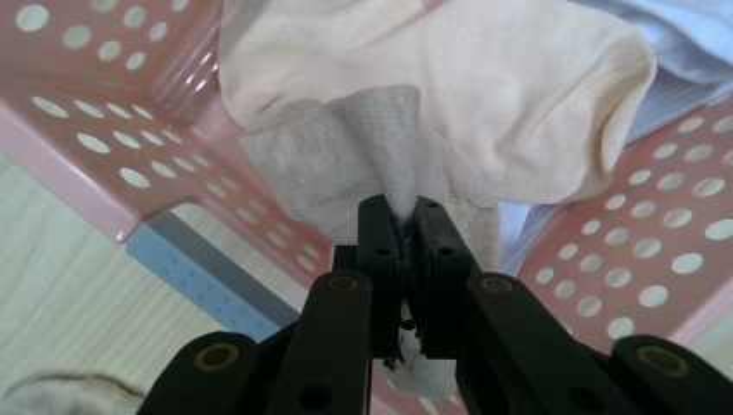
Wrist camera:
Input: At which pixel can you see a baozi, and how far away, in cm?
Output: I can't answer that: there isn't a baozi in the photo.
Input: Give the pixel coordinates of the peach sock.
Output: (x=484, y=95)
